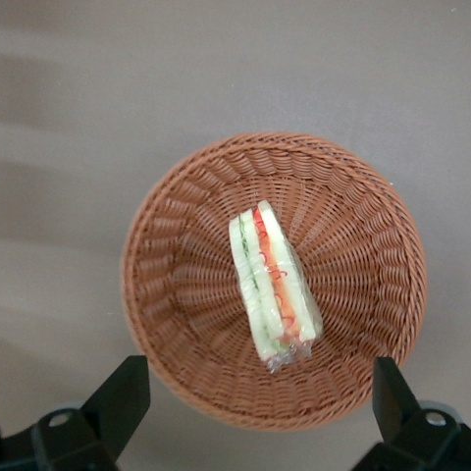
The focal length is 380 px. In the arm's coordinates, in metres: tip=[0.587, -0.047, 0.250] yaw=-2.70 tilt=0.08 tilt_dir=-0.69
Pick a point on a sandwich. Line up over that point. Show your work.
Sandwich: at (273, 285)
Going straight down, the gripper lands at: (282, 288)
Gap right in the image ≈ -0.008 m
Gap up in the image ≈ 0.002 m
Image right, in the arm's axes = (cos(yaw), sin(yaw)) = (cos(-2.70), sin(-2.70)) = (-0.904, -0.427)
Image up, in the arm's axes = (-sin(yaw), cos(yaw)) = (0.427, -0.904)
Move = gap right × image right + gap up × image up = -0.008 × (-0.904, -0.427) + 0.002 × (0.427, -0.904) = (0.008, 0.002) m
Goal = tip + move = (0.587, -0.047) + (0.008, 0.002) = (0.595, -0.045) m
Distance to move = √(0.008² + 0.002²) = 0.008 m
Lined up before the move (within 0.02 m)? 0.008 < 0.02, so yes
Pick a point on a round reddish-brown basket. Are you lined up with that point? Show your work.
Round reddish-brown basket: at (171, 255)
Going straight down, the gripper lands at: (282, 288)
Gap right in the image ≈ -0.123 m
Gap up in the image ≈ 0.016 m
Image right, in the arm's axes = (cos(yaw), sin(yaw)) = (cos(-2.70), sin(-2.70)) = (-0.904, -0.427)
Image up, in the arm's axes = (-sin(yaw), cos(yaw)) = (0.427, -0.904)
Move = gap right × image right + gap up × image up = -0.123 × (-0.904, -0.427) + 0.016 × (0.427, -0.904) = (0.118, 0.038) m
Goal = tip + move = (0.587, -0.047) + (0.118, 0.038) = (0.705, -0.009) m
Distance to move = √(0.118² + 0.038²) = 0.124 m
Lined up (within 0.02 m)? 0.124 ≥ 0.02, so no
